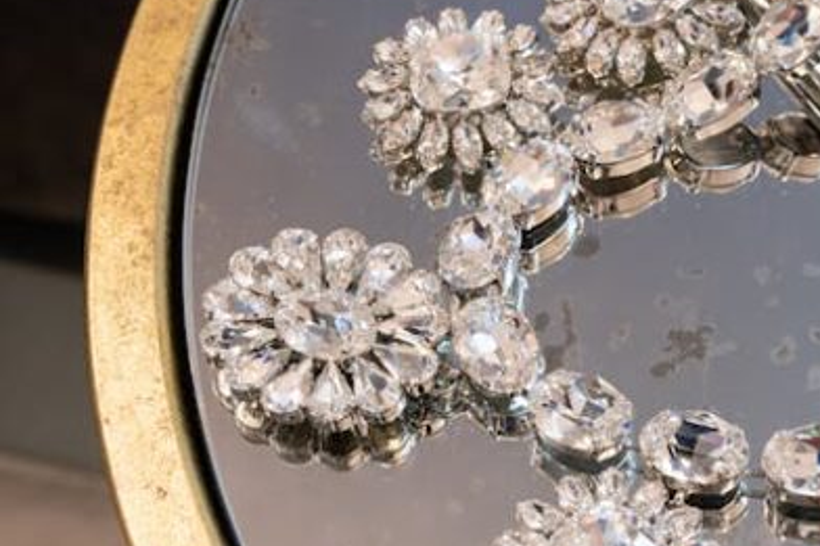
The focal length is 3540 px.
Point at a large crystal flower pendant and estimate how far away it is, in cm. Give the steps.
Location: (325, 335)
Opposite edges: (199, 342), (446, 331)
Span in the image = sqrt((446 - 199)**2 + (342 - 331)**2) = 247 px
True span ~ 4.0 cm
Distance = focal length * true span / span in the image = 3540 * 4.0 / 247 = 57.3 cm
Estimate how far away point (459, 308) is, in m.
0.575
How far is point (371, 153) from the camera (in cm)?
59.8
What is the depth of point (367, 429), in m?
0.571
